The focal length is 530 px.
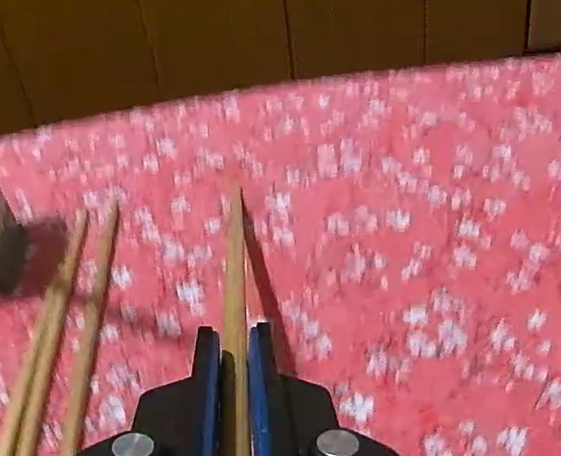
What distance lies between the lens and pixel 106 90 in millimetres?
1388

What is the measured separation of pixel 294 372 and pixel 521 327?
102 millimetres

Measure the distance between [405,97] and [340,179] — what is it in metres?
0.107

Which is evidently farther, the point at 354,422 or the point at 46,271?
the point at 46,271

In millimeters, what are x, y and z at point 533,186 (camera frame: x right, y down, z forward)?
(148, -23, 284)

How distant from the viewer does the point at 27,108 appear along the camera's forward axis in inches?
53.47

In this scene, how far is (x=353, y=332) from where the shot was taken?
0.737 ft

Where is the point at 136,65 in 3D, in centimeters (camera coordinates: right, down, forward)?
(-38.7, -43.9, 135.7)

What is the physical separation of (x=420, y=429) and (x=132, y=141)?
0.264 meters

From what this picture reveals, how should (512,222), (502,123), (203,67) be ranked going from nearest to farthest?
1. (512,222)
2. (502,123)
3. (203,67)

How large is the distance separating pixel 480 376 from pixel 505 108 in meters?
0.221

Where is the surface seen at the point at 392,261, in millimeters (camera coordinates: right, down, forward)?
(54, 16, 253)

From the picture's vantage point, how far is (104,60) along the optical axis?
132.5 centimetres

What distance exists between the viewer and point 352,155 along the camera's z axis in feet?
1.049

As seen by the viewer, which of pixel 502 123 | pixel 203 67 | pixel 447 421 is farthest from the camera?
pixel 203 67

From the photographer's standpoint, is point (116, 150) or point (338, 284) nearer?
point (338, 284)

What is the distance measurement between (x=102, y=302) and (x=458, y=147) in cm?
22.7

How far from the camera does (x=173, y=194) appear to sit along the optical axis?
307 millimetres

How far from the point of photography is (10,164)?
349mm

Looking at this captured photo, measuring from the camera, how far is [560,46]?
1.607 meters

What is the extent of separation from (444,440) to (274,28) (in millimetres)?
1345

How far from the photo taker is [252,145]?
0.336m

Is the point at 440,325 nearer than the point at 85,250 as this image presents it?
Yes
